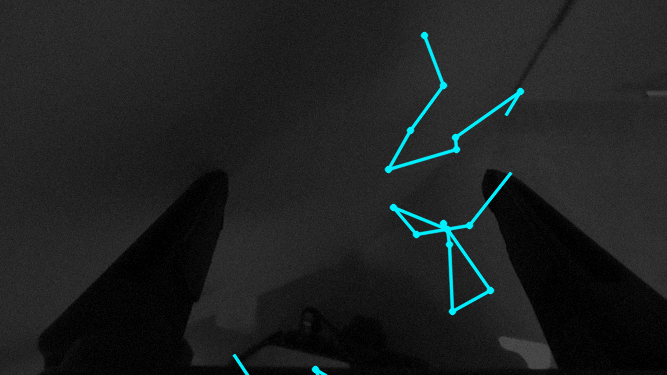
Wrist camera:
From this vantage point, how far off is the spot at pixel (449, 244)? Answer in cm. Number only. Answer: 67
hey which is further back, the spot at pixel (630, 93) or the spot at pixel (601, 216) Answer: spot at pixel (601, 216)
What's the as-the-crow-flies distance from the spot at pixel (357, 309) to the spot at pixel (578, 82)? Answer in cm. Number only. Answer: 55
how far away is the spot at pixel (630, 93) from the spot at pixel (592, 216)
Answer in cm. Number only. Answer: 23
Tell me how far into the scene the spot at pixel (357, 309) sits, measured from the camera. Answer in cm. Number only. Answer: 71
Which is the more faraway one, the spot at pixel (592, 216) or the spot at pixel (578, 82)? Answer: spot at pixel (592, 216)
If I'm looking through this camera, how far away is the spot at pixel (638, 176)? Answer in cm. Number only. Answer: 57
